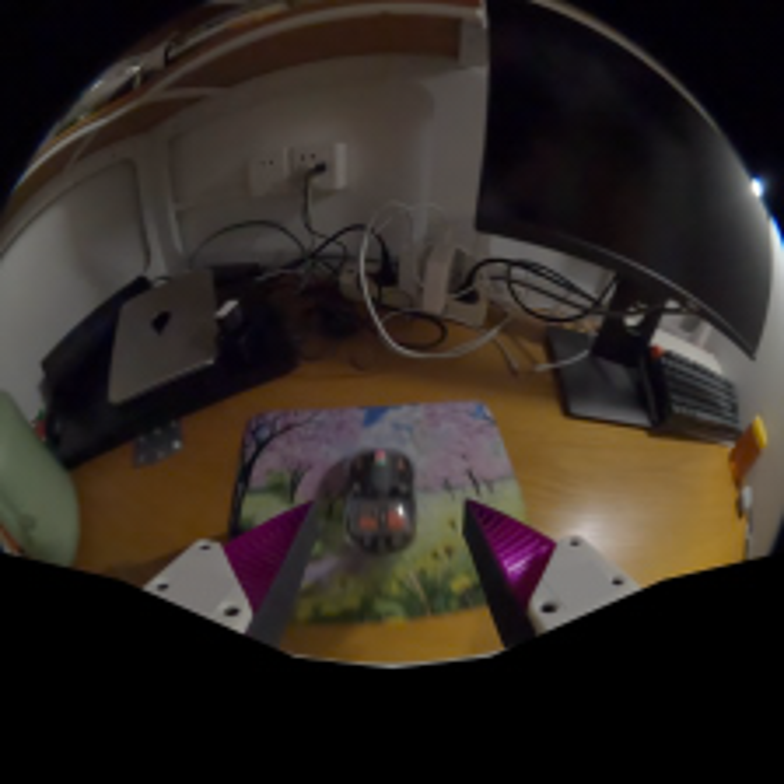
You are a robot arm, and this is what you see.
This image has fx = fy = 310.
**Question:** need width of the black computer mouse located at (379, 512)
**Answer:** 4.6 centimeters

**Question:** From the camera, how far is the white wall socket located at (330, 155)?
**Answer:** 37.5 centimeters

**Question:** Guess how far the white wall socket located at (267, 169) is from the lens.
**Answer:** 39.2 centimeters

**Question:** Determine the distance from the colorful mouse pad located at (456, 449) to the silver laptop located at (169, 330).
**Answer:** 40.0 centimeters

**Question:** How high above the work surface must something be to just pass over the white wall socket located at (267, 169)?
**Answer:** 25.5 centimeters

